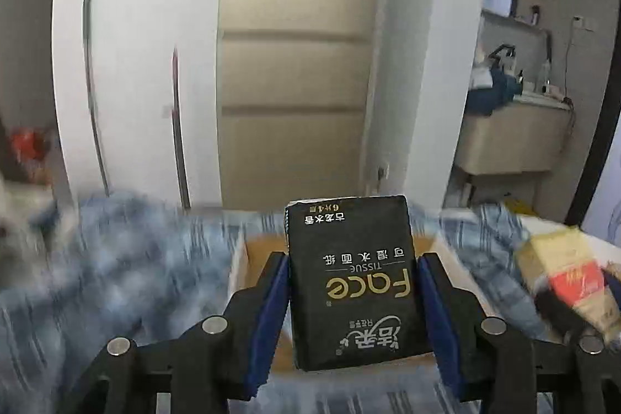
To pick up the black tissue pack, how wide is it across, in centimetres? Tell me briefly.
About 4.2 cm across.
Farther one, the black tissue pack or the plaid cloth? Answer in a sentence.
The plaid cloth is further away.
